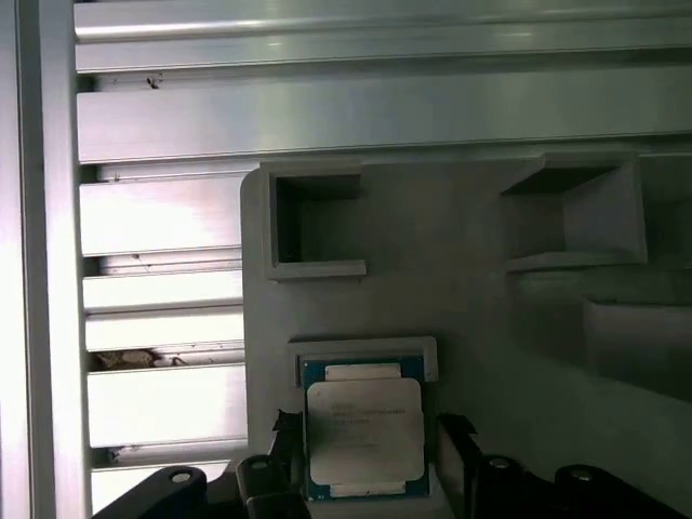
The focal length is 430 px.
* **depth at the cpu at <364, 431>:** 15.9 cm
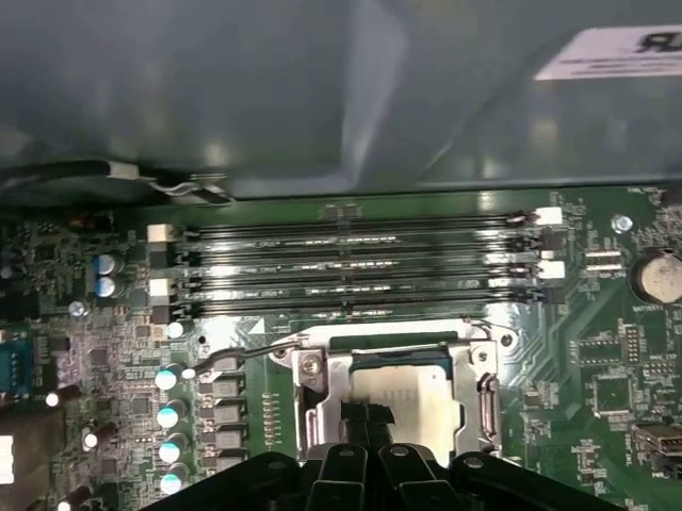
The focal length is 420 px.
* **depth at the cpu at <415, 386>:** 17.0 cm
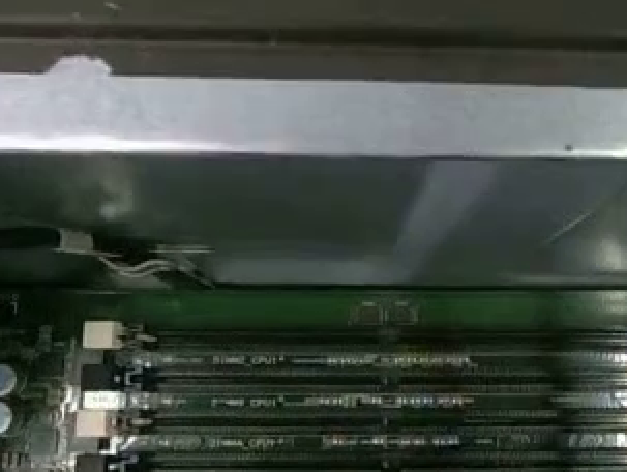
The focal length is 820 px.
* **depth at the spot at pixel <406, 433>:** 21.1 cm
